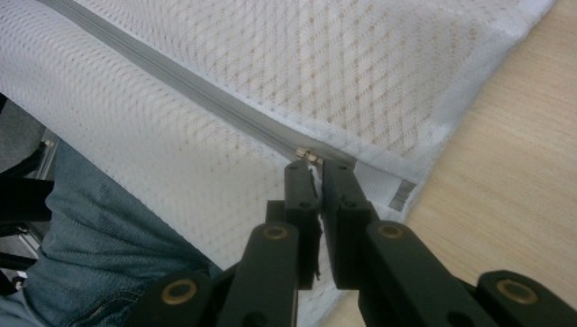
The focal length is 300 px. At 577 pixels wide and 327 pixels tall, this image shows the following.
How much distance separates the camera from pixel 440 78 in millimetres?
117

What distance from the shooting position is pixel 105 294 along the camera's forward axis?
9.47 inches

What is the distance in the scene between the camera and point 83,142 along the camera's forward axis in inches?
8.40

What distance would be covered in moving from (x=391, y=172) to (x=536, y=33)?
0.083 meters

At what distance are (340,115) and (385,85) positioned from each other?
23 mm

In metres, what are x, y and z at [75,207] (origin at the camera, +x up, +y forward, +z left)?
(-0.042, 0.279, 0.202)

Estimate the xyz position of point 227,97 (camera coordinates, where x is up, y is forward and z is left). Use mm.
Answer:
(38, 171, 35)

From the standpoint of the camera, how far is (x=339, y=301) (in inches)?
5.42

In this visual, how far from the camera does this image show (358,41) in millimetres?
135

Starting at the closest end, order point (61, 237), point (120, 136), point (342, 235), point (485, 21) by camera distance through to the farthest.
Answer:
point (342, 235) → point (485, 21) → point (120, 136) → point (61, 237)

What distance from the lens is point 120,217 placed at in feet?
0.883

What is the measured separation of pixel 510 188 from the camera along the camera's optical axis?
0.417 ft

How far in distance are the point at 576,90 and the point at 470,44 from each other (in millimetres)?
49

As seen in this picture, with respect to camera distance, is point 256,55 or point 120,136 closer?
point 256,55

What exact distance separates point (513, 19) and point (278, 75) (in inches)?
4.09

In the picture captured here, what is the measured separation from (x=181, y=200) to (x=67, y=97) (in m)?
0.123

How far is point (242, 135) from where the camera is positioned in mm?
164

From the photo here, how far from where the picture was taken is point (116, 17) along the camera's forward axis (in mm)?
208

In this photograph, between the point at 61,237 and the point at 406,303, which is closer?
the point at 406,303

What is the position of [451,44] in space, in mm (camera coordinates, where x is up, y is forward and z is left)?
(46, 113, -63)

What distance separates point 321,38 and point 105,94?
0.145 metres

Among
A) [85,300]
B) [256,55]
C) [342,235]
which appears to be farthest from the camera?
[85,300]

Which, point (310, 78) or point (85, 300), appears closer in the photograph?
point (310, 78)
